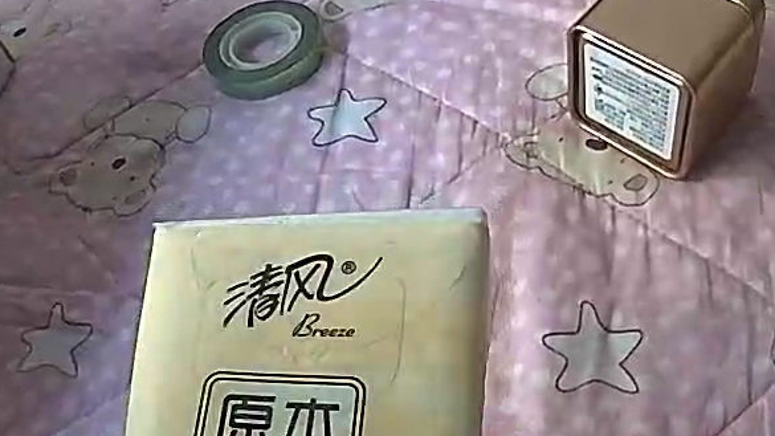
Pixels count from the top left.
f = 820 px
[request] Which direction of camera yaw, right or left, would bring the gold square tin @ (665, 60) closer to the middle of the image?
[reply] right
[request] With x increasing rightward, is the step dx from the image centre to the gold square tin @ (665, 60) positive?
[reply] yes
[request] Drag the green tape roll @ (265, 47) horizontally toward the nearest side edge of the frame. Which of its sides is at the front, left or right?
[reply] left
